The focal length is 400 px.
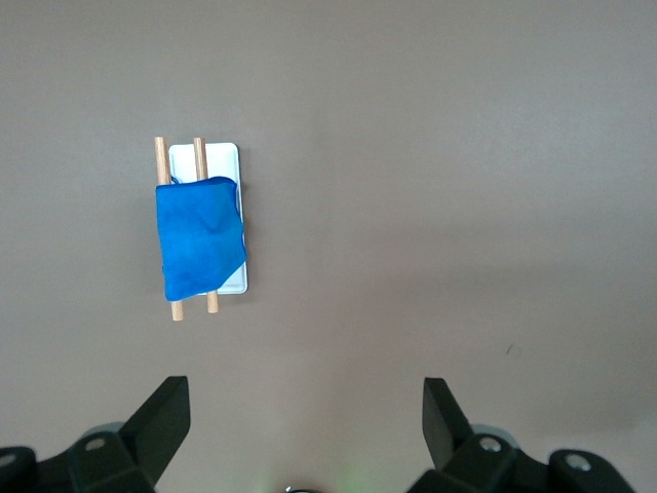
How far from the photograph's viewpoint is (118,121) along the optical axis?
2.030 feet

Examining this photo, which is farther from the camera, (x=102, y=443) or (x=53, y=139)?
(x=53, y=139)

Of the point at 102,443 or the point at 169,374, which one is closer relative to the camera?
the point at 102,443

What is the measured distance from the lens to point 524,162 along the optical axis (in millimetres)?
644

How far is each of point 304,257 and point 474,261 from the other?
0.29 metres

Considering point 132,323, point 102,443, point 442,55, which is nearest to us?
point 102,443

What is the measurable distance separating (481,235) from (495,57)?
0.28 meters

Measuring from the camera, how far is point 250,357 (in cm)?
68.4

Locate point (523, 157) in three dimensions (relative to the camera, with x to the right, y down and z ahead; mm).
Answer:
(311, -151, 643)

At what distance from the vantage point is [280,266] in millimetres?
661

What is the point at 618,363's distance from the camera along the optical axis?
70.3 cm

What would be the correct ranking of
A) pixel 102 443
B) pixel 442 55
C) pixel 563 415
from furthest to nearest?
1. pixel 563 415
2. pixel 442 55
3. pixel 102 443

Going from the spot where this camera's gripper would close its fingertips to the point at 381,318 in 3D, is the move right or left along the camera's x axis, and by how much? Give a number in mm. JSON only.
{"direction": "right", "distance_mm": 95}

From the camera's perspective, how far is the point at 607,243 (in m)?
0.67

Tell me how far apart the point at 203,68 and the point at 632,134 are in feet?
2.28

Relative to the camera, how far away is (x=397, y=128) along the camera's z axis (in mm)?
631

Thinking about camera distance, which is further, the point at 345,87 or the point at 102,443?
the point at 345,87

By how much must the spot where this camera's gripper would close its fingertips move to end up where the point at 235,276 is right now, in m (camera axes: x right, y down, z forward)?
(-0.147, -0.020, 0.488)

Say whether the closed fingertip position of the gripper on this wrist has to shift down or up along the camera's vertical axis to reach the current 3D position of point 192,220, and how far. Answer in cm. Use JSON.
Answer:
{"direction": "up", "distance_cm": 10.2}

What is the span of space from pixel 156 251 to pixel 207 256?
0.17m

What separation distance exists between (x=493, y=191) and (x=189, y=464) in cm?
71.4

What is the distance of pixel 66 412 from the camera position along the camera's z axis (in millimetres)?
690

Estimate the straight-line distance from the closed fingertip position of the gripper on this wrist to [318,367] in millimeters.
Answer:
543

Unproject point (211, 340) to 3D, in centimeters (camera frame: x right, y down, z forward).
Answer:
(-20.4, 15.3, 67.8)

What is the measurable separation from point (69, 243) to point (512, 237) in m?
0.73

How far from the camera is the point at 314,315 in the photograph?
0.68m

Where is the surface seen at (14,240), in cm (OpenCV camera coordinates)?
(-51.7, -1.6, 64.3)
